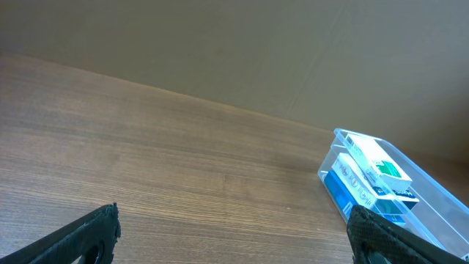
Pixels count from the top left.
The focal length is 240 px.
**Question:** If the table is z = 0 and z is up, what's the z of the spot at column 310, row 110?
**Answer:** 43 millimetres

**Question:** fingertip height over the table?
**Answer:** 173 millimetres

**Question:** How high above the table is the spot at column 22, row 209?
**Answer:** 0 millimetres

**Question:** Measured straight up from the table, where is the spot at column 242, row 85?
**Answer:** 63 millimetres

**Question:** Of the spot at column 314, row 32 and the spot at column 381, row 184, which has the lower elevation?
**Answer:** The spot at column 381, row 184

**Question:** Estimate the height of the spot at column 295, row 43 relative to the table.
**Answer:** 196 millimetres

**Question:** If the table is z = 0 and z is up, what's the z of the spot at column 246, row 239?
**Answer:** 0 millimetres

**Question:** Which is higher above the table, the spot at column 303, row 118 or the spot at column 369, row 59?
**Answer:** The spot at column 369, row 59

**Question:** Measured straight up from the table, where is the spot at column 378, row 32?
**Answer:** 276 millimetres

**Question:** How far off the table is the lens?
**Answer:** 246 millimetres

